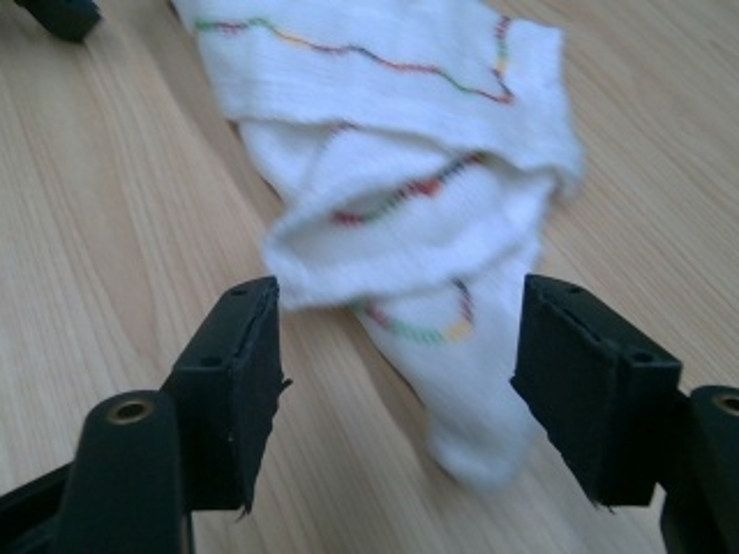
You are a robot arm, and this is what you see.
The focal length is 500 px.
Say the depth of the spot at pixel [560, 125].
Around 19 centimeters

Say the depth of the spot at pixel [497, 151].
Around 16 centimeters

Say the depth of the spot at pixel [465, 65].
Around 18 centimeters

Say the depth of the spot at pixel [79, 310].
Around 14 centimeters

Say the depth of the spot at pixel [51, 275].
Around 14 centimeters

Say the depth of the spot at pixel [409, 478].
Around 13 centimeters

